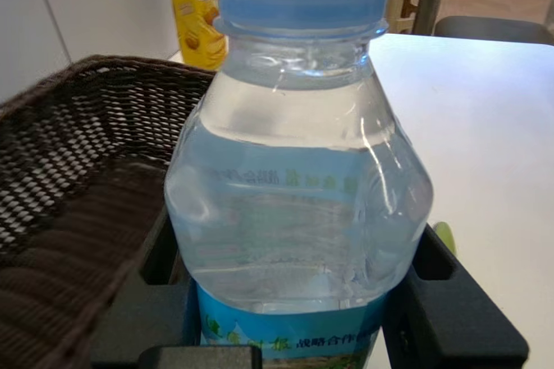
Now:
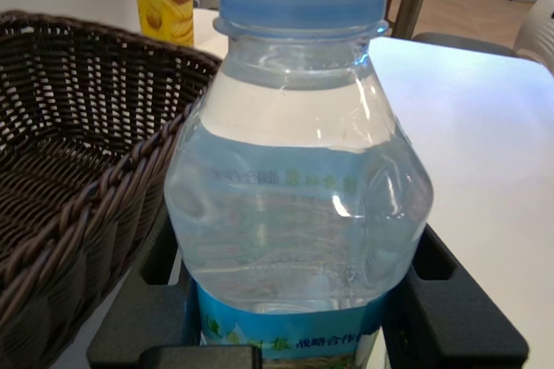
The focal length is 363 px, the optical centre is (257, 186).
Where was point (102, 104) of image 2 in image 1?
[164, 124]
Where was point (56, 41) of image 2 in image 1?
[126, 77]
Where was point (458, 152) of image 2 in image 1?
[474, 143]
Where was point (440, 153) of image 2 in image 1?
[457, 146]
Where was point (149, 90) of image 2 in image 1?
hidden
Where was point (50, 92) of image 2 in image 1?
[122, 117]
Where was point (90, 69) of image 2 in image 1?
[153, 97]
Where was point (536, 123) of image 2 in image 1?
[552, 110]
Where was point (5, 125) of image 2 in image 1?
[92, 147]
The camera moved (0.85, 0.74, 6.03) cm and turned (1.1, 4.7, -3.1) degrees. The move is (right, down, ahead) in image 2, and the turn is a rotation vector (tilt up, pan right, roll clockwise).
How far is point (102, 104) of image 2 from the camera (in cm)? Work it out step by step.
In image 1: (164, 124)
Lens distortion: small
Corrected for the turn = (164, 124) rotated by (-1.1, -4.7, 3.1) degrees = (135, 124)
Shift in x = 135 - 102 = 33 px
Pixels from centre = 135 - 257 = -122 px
Depth = (focal length * move right - pixels from centre * move ahead) / shift = (363 * 0.85 - (-122) * 6.03) / 33 = (308.55 - (-735.66)) / 33 = 1044.21 / 33 = 31.6 cm
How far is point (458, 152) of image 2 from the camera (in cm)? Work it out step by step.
In image 1: (474, 143)
Lens distortion: small
Corrected for the turn = (474, 143) rotated by (-1.1, -4.7, 3.1) degrees = (437, 162)
Shift in x = 437 - 458 = -21 px
Pixels from centre = 437 - 257 = 180 px
Depth = (focal length * move right - pixels from centre * move ahead) / shift = (363 * 0.85 - 180 * 6.03) / (-21) = (308.55 - 1085.4) / (-21) = -776.85 / (-21) = 37.0 cm
